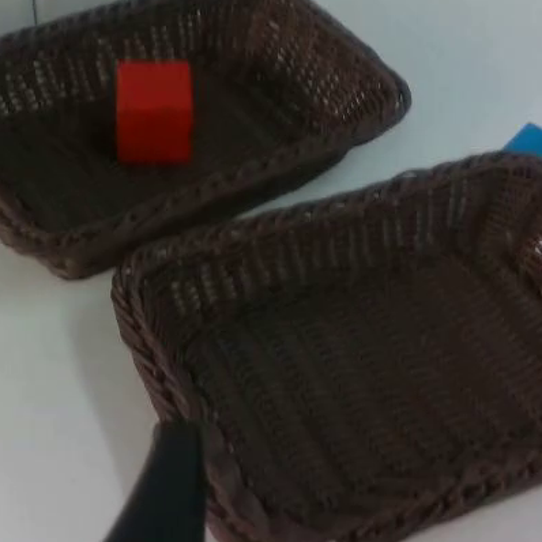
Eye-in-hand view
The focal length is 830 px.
- In this image, is the red cube at <154, 90> narrower than 3.2 centimetres?
- nope
